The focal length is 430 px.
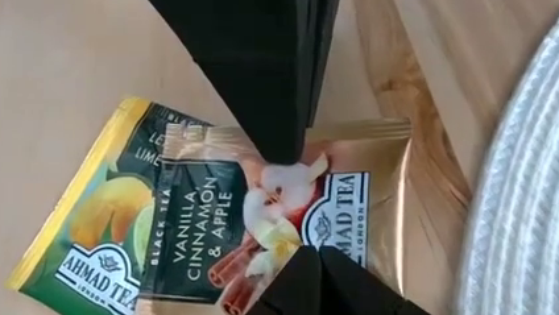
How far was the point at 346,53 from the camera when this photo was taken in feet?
0.389

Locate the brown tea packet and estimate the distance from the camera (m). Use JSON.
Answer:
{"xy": [307, 202], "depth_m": 0.104}

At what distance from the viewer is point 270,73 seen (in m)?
0.104

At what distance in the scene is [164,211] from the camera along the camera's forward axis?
111 mm

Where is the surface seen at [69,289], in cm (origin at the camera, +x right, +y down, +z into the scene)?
(-5.5, 3.4, 10.9)

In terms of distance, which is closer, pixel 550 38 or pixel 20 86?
pixel 550 38

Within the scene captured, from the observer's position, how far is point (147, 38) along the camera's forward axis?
0.470ft

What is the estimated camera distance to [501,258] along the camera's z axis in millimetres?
85

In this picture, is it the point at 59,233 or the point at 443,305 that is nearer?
the point at 443,305

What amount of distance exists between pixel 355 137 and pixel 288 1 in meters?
0.036

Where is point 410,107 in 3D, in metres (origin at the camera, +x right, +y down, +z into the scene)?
(0.033, -0.012, 0.106)

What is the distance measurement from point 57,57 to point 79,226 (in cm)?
6.9

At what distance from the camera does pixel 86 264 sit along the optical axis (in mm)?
110

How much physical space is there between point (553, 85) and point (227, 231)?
0.084 metres

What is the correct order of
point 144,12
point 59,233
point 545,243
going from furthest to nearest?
point 144,12, point 59,233, point 545,243

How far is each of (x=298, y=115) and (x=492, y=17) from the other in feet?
0.179

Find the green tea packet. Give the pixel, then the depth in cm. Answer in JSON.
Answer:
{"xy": [98, 261], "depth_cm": 11.0}

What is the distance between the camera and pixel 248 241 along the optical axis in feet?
0.341

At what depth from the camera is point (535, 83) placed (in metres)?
0.098
